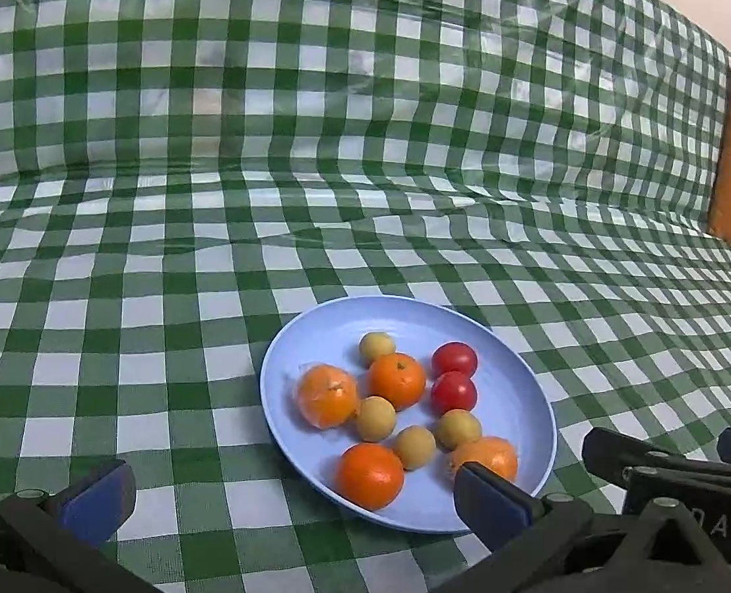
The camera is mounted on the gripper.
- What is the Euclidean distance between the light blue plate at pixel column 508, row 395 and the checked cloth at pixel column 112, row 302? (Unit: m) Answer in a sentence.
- The checked cloth at pixel column 112, row 302 lies at a distance from the light blue plate at pixel column 508, row 395 of about 0.316 m.
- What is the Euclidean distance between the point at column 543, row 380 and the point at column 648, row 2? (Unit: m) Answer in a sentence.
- The point at column 648, row 2 lies at a distance from the point at column 543, row 380 of about 0.794 m.
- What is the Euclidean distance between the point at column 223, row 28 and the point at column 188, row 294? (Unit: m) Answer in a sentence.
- The point at column 188, row 294 lies at a distance from the point at column 223, row 28 of about 0.328 m.
